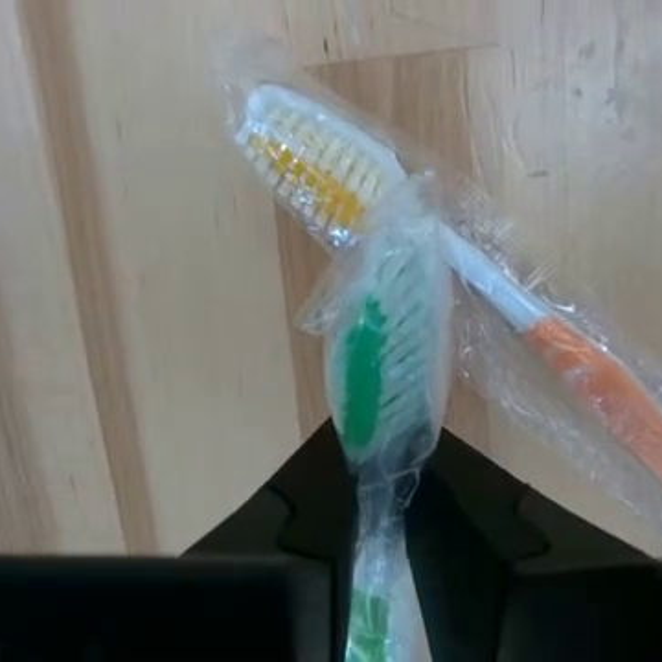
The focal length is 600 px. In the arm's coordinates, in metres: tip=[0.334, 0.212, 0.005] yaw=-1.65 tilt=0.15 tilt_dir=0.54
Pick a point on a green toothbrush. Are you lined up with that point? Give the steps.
Green toothbrush: at (366, 376)
Where the gripper would land: (379, 407)
Error right in the image ~ -0.002 m
Error up in the image ~ 0.017 m
Image right, in the arm's axes = (cos(yaw), sin(yaw)) = (cos(-1.65), sin(-1.65)) = (-0.079, -0.997)
Image up, in the arm's axes = (-sin(yaw), cos(yaw)) = (0.997, -0.079)
Move = error right * image right + error up * image up = -0.002 * (-0.079, -0.997) + 0.017 * (0.997, -0.079) = (0.017, 0.001) m
Goal = tip + move = (0.334, 0.212) + (0.017, 0.001) = (0.351, 0.213) m
Length of the move = sqrt(0.017**2 + 0.001**2) = 0.017 m
Lined up (within 0.02 m)? 0.017 < 0.02, so yes
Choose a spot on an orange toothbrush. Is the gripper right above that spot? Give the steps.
Orange toothbrush: at (541, 331)
Where the gripper would land: (379, 407)
Error right in the image ~ 0.032 m
Error up in the image ~ 0.017 m
Image right, in the arm's axes = (cos(yaw), sin(yaw)) = (cos(-1.65), sin(-1.65)) = (-0.079, -0.997)
Image up, in the arm's axes = (-sin(yaw), cos(yaw)) = (0.997, -0.079)
Move = error right * image right + error up * image up = 0.032 * (-0.079, -0.997) + 0.017 * (0.997, -0.079) = (0.014, -0.033) m
Goal = tip + move = (0.334, 0.212) + (0.014, -0.033) = (0.348, 0.179) m
Length of the move = sqrt(0.014**2 + (-0.033)**2) = 0.036 m
Lined up (within 0.02 m)? 0.036 >= 0.02, so no
